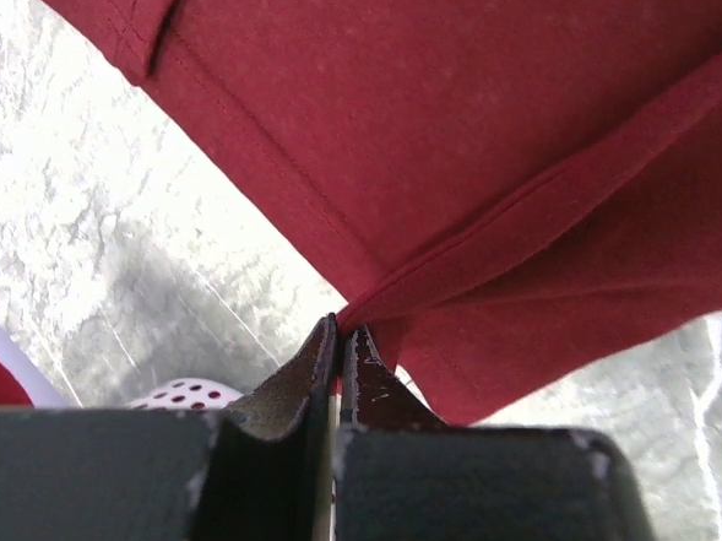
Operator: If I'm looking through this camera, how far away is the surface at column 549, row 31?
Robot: ~13.7cm.
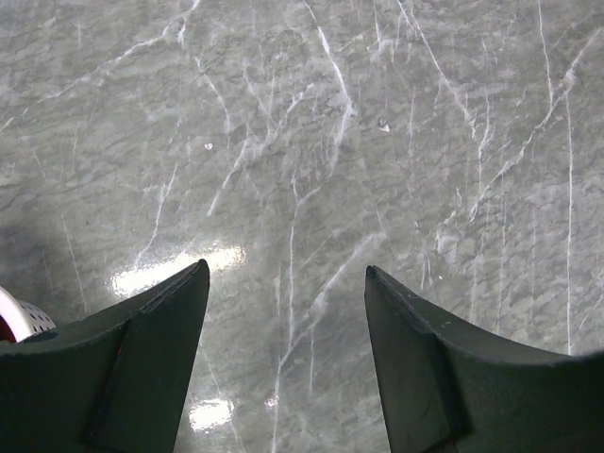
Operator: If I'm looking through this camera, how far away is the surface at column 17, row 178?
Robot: ~32.4cm.
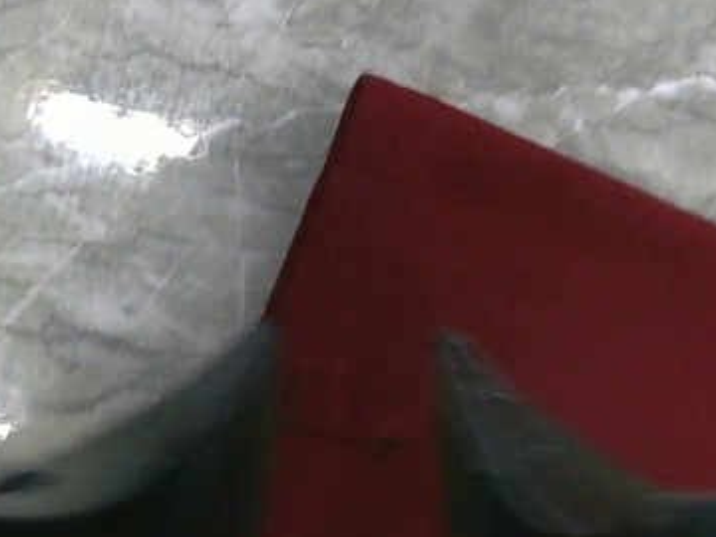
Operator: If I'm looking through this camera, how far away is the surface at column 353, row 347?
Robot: ~20.2cm.
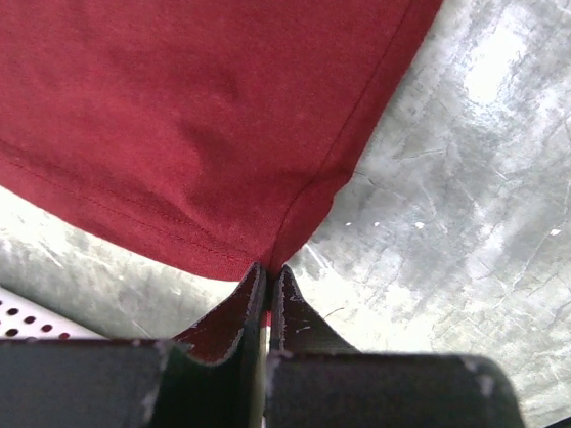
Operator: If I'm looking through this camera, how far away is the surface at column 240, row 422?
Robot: ~6.2cm.
